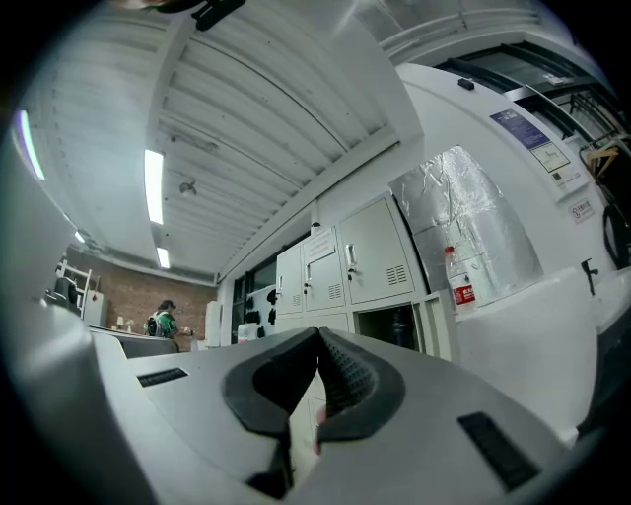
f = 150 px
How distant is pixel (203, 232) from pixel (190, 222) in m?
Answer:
0.35 m
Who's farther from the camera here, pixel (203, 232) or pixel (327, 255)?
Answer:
pixel (203, 232)
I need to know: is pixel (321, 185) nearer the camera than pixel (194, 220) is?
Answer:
yes
